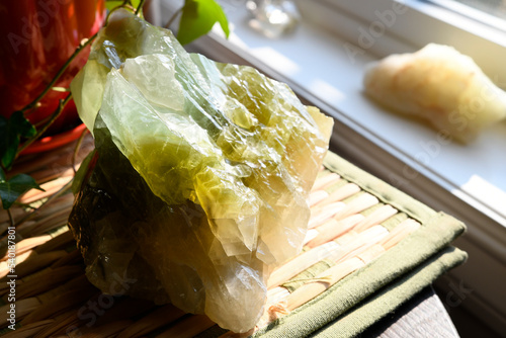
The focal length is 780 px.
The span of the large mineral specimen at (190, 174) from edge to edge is fifteen centimetres.
